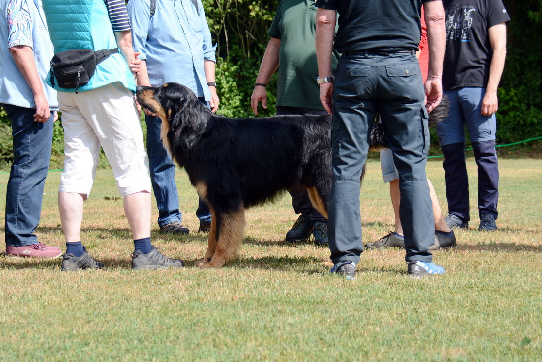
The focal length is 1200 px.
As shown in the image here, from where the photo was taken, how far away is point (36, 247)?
9490 millimetres

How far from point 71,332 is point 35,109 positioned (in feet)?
13.6

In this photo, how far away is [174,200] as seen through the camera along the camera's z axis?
12159mm

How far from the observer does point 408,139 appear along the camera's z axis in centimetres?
735

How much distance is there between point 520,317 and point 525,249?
3.75 m

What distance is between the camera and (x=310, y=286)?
7031 mm

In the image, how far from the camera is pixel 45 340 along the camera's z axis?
5.19 metres

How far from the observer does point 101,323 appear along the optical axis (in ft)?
18.6

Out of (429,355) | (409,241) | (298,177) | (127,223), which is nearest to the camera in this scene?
(429,355)

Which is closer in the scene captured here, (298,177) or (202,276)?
(202,276)

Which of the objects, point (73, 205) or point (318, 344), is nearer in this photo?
point (318, 344)

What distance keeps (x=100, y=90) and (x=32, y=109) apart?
1.70 metres

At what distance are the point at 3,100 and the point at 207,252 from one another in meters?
1.93

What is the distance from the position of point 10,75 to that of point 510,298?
14.8ft

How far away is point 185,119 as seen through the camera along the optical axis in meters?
8.67

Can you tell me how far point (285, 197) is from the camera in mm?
17484

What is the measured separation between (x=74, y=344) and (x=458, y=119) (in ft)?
25.3

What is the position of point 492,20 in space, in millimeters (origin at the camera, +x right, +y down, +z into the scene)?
(2183, -1582, 11835)

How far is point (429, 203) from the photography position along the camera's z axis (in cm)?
752

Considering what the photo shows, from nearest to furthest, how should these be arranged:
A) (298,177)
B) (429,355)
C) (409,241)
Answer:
(429,355) → (409,241) → (298,177)

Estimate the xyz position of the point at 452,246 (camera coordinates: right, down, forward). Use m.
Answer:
(1.48, 0.53, 9.79)

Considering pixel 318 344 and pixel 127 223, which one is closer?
pixel 318 344

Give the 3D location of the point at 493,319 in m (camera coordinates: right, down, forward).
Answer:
(1.06, 0.66, 5.71)
